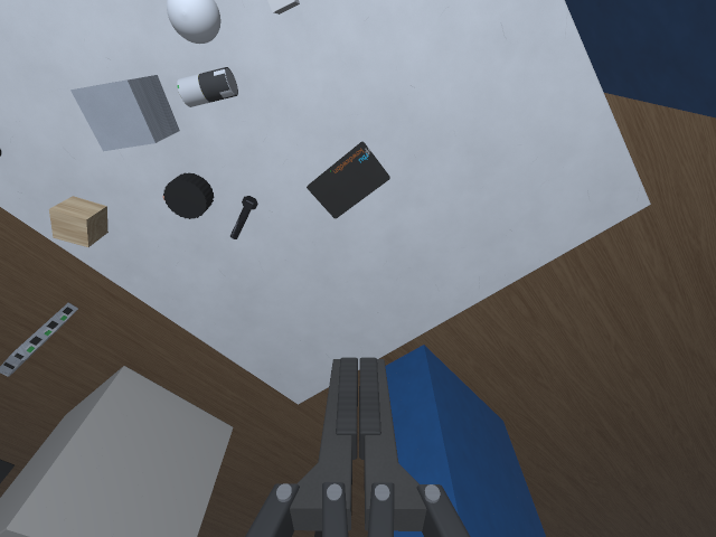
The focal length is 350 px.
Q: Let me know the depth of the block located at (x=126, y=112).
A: Estimated at 32.1 centimetres.
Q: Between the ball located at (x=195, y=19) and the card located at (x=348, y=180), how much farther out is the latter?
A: Around 11.7 centimetres deeper.
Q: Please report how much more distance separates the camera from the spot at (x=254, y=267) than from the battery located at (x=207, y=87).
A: The gap is 14.5 centimetres.
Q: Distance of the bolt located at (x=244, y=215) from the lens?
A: Roughly 42.3 centimetres from the viewpoint.
